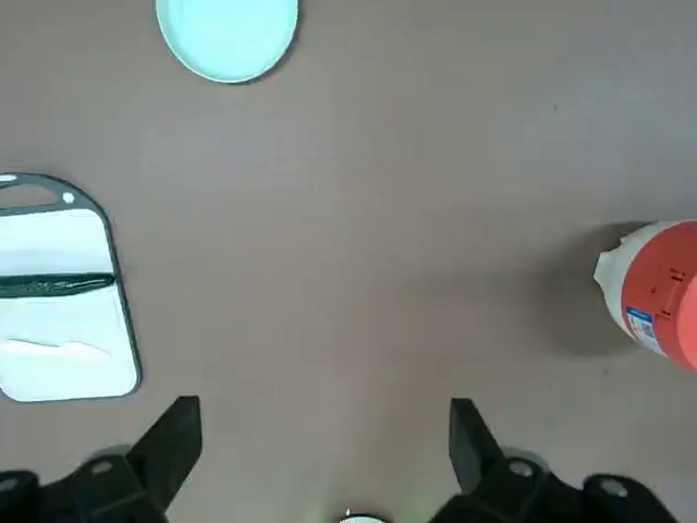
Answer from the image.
[INFO] estimated 3D distance, the spot at pixel x=655, y=24 to the cooker near x=660, y=304: 14.3 inches
[INFO] depth to the cooker near x=660, y=304: 18.1 inches
[INFO] the spot at pixel x=369, y=461 depth from viewpoint: 27.4 inches
